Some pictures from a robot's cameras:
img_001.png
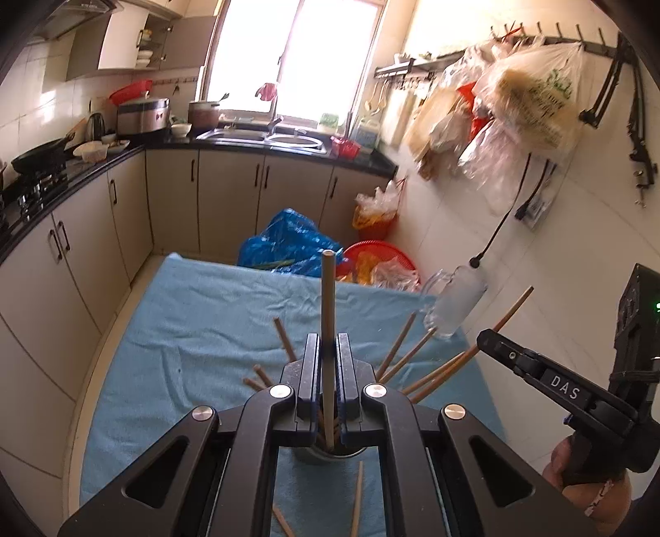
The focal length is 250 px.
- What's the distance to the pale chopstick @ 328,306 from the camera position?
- About 4.7 inches
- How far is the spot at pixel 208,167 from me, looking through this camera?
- About 45.8 inches
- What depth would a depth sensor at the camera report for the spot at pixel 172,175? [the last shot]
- About 45.3 inches
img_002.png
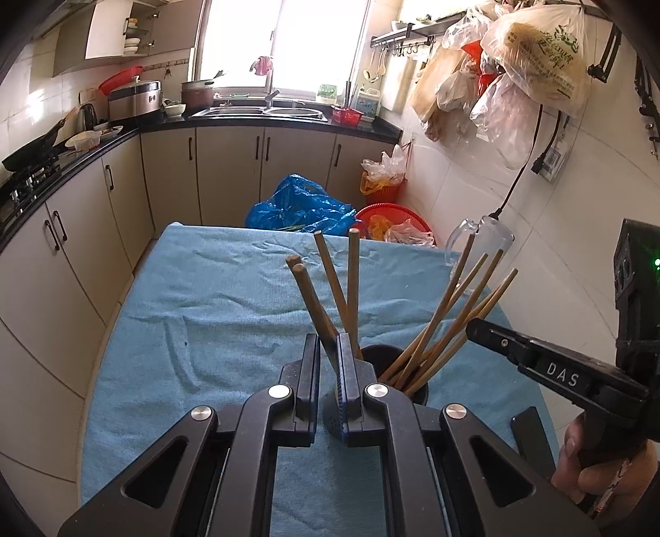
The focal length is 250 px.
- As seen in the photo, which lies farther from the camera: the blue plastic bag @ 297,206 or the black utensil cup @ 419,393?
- The blue plastic bag
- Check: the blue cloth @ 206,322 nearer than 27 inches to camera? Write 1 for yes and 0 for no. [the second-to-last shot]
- 1
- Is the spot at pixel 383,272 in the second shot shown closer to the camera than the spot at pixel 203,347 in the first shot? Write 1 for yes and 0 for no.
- 0
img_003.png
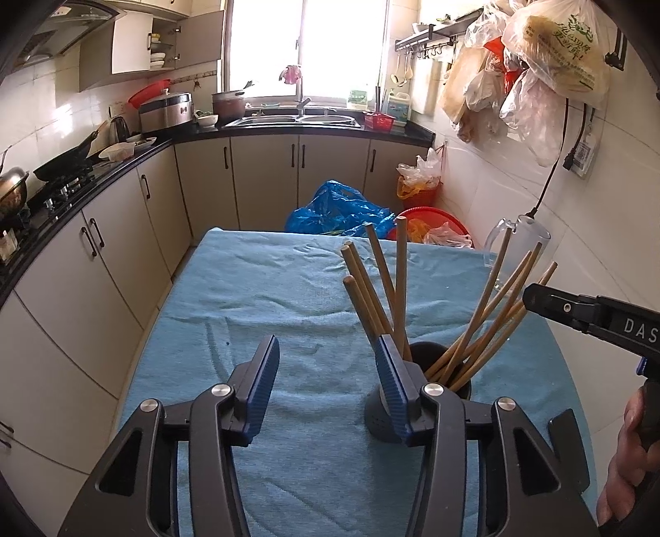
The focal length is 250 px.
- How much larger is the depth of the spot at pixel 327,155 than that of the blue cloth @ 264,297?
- About 33.3 inches
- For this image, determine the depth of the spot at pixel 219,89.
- About 51.9 inches
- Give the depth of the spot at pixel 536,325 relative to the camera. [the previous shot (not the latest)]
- About 18.1 inches
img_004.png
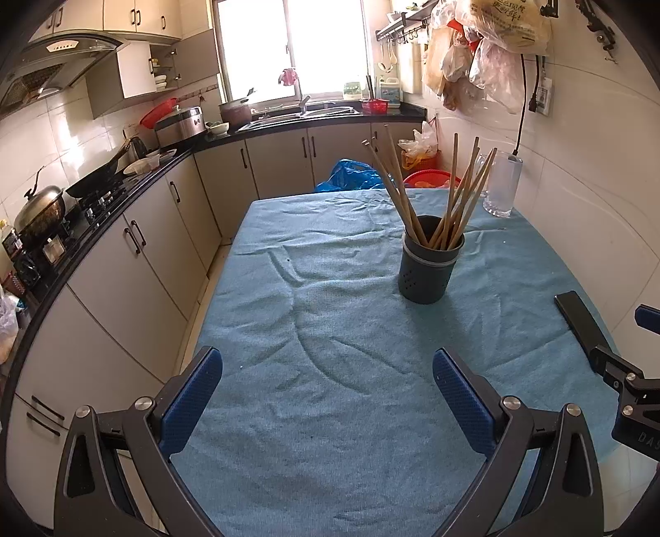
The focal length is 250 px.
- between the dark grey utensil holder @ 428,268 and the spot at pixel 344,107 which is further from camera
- The spot at pixel 344,107
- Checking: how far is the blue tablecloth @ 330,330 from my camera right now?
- About 12.8 inches
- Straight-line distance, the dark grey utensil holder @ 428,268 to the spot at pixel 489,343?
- About 5.4 inches
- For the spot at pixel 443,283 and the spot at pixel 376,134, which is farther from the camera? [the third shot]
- The spot at pixel 376,134
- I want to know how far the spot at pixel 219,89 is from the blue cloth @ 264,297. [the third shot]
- About 70.2 inches
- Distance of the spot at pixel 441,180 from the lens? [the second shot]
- About 34.2 inches
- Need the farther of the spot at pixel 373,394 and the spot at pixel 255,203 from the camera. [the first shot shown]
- The spot at pixel 255,203
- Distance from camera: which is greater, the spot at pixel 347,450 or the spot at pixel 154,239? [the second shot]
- The spot at pixel 154,239
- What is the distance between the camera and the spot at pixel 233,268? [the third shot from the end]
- About 15.5 inches
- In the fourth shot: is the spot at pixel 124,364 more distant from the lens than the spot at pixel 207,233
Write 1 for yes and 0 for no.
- 0
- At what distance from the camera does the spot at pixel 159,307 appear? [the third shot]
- About 45.6 inches
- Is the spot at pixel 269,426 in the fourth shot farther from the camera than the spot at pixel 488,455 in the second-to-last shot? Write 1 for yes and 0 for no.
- 1
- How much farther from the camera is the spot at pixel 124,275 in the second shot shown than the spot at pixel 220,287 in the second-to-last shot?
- 26.1 inches
